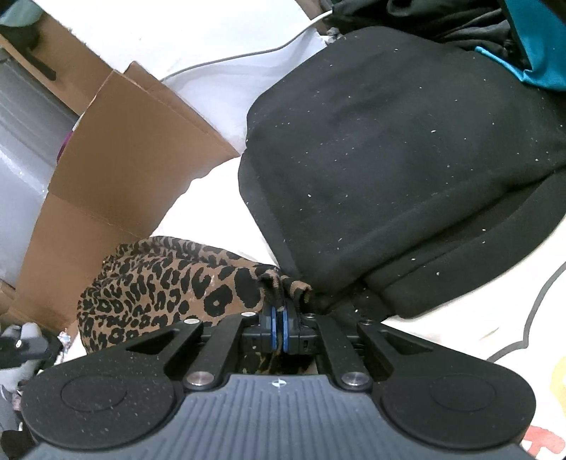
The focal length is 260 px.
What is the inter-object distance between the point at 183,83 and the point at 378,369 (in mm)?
339

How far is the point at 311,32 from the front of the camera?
0.840ft

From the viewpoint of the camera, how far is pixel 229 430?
41 mm

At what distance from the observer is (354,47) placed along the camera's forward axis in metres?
0.204

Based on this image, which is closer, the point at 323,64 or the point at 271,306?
the point at 271,306

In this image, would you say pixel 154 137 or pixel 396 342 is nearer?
pixel 396 342

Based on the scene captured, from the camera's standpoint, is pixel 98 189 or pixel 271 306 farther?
pixel 98 189

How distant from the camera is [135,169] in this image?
301mm

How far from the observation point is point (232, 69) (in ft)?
0.862

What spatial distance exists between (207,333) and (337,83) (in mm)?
221

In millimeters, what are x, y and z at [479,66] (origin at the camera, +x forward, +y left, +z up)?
(106, -125, 118)

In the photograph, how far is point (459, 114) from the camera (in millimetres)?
110

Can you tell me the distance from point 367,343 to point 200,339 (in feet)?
0.183

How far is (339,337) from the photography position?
0.081m

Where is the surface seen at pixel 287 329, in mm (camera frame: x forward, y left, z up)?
(100, 0, -33)

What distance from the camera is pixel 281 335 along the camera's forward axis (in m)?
0.104

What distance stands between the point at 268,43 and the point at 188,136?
156 millimetres
